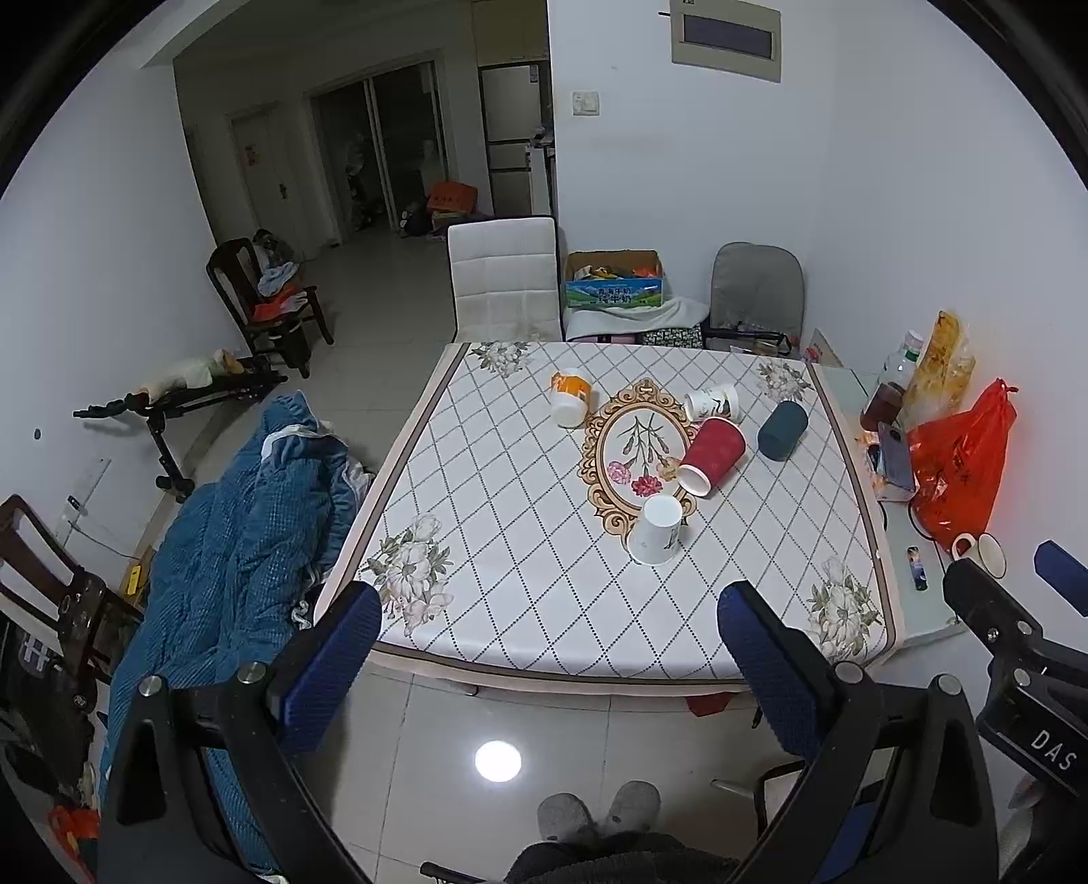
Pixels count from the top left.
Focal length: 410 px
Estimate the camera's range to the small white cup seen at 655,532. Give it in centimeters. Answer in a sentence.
From where the picture was taken, the small white cup seen at 655,532 is about 51.0 centimeters away.
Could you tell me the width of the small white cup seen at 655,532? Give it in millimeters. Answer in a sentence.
From the image, the width of the small white cup seen at 655,532 is estimated at 61 millimeters.
